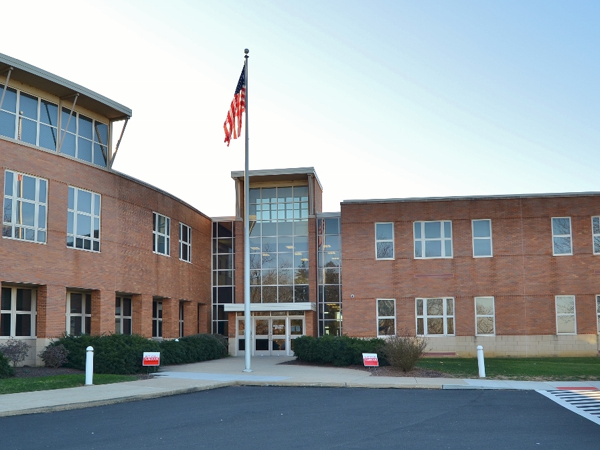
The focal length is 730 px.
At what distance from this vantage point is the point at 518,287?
34279 mm

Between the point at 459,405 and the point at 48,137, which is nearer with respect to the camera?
the point at 459,405

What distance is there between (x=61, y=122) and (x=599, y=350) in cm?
2532

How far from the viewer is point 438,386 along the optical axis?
20.1m

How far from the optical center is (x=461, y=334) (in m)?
34.2

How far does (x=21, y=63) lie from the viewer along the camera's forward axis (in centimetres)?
2498

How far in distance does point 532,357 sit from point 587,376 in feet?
34.7

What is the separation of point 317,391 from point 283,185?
2120 centimetres

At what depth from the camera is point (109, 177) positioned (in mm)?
29716

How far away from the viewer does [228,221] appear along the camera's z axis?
40542 millimetres

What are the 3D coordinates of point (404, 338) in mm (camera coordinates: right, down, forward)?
(3502, 3799, 24684)

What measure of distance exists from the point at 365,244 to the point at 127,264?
11.4 meters

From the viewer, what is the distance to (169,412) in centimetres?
1452

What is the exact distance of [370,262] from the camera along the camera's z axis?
35.1m

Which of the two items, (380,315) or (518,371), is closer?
(518,371)

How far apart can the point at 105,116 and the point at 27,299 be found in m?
8.40

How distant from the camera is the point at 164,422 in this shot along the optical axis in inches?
516

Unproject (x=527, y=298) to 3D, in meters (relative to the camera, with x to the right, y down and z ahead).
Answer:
(10.48, 3.41, 34.23)

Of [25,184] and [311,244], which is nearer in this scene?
[25,184]

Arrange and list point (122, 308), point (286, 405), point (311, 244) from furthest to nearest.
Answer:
1. point (311, 244)
2. point (122, 308)
3. point (286, 405)

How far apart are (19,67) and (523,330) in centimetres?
2411

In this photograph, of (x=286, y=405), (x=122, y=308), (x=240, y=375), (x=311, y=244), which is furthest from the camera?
(x=311, y=244)

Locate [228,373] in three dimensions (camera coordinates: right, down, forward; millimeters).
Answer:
(-2350, 4904, 24073)
